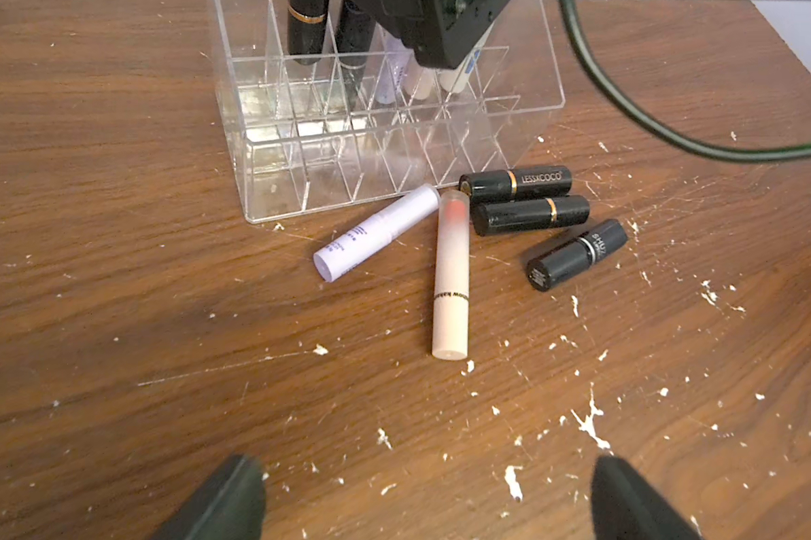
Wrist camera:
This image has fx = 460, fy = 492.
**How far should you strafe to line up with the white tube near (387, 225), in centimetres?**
left: 2

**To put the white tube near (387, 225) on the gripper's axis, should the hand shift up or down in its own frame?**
down

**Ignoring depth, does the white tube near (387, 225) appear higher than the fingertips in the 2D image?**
yes

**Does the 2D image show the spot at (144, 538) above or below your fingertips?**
below

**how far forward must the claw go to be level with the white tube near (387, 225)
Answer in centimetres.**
16

